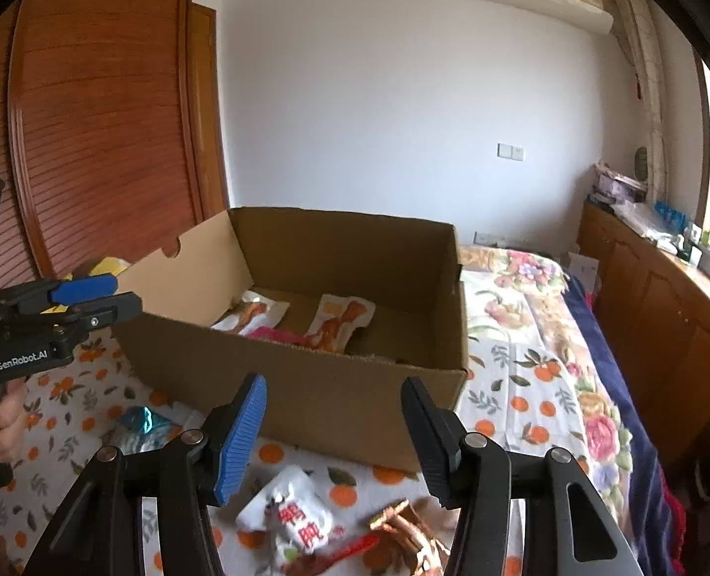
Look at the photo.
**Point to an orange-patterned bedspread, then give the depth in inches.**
(529, 398), 10 in

